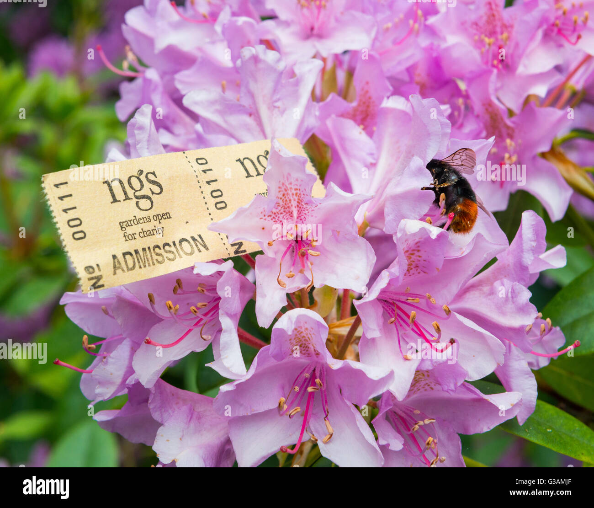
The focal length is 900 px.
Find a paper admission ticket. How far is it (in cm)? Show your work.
Position in the image: (156, 210)
Edge pixels: (61, 238), (310, 164)
Span in the image = √((310 − 61)² + (238 − 164)²) = 260 px
Physical span ≈ 7.3 cm
Distance = focal length × physical span / span in the image = 900 × 7.3 / 260 = 25.3 cm
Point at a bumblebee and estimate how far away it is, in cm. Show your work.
Position in the image: (456, 189)
Edge pixels: (449, 155), (464, 232)
Span in the image = √((464 − 449)² + (232 − 155)²) = 78 px
Physical span ≈ 2.4 cm
Distance = focal length × physical span / span in the image = 900 × 2.4 / 78 = 27.7 cm
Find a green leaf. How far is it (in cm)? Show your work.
Position in the image: (85, 448)
Edge pixels: (50, 454), (116, 443)
Span in the image = √((116 − 50)² + (454 − 443)²) = 67 px
Physical span ≈ 2.8 cm
Distance = focal length × physical span / span in the image = 900 × 2.8 / 67 = 37.6 cm
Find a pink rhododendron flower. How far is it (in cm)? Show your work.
Position in the image: (299, 234)
Edge pixels: (273, 140), (320, 285)
Span in the image = √((320 − 273)² + (285 − 140)²) = 152 px
Physical span ≈ 4.3 cm
Distance = focal length × physical span / span in the image = 900 × 4.3 / 152 = 25.5 cm
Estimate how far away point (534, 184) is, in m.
0.330
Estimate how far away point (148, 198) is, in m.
0.252
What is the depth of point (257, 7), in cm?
34.7
